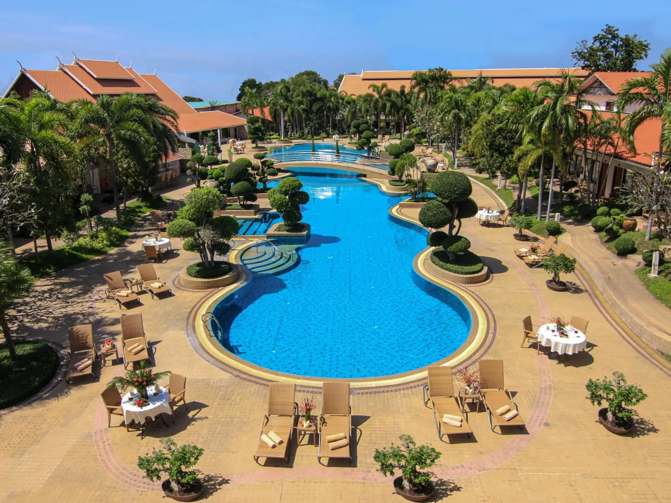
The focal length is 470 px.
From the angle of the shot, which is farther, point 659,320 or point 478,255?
point 478,255

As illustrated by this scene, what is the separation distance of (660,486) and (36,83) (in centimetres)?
4947

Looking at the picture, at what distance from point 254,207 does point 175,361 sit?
62.5 feet

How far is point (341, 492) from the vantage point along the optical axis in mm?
9752

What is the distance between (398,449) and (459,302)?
10425 mm

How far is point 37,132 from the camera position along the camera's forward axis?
2152 centimetres

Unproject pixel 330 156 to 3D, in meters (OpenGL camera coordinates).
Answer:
(-0.58, 10.40, -51.25)

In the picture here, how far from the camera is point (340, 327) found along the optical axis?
17.9 meters

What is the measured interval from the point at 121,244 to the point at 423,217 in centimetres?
1661

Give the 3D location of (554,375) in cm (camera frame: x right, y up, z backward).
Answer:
(640, -362, -1375)

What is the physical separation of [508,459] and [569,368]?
4.84 m

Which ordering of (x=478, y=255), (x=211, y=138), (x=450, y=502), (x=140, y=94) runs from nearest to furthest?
(x=450, y=502) < (x=478, y=255) < (x=140, y=94) < (x=211, y=138)

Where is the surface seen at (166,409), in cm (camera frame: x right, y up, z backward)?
(-418, -390, -1152)

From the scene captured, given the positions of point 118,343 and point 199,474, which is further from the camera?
point 118,343

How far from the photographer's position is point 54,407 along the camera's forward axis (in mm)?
12434

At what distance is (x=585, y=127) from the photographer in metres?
25.7

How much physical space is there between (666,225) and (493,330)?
8.86 m

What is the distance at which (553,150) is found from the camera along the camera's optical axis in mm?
25854

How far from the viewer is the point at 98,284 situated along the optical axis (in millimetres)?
20336

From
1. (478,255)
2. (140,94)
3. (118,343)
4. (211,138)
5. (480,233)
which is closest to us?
(118,343)

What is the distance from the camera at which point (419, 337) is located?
17235 millimetres

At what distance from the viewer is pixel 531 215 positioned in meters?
29.6
